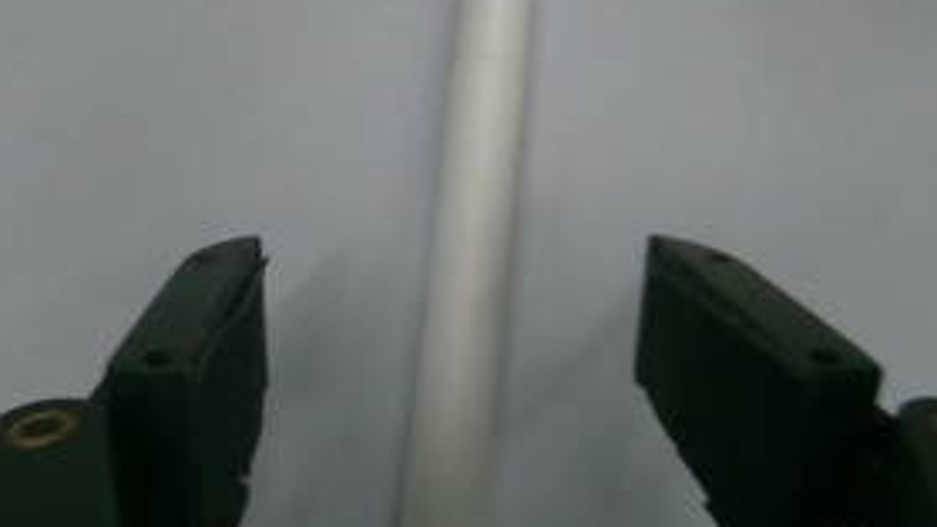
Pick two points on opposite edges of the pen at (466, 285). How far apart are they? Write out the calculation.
Actual span ≈ 1.4 cm
Edges: (426, 281), (510, 290)
Span in pixels = √((510 - 426)² + (290 - 281)²) = 84 px
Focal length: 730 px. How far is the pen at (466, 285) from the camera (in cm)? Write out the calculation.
Distance from the camera = focal length × actual span / span in pixels = 730 × 1.4 / 84 = 12.2 cm
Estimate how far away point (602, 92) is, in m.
0.132
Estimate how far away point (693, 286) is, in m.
0.085
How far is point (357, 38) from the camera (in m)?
0.136
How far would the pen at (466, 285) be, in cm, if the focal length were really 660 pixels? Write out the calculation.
Distance from the camera = focal length × actual span / span in pixels = 660 × 1.4 / 84 = 11.0 cm
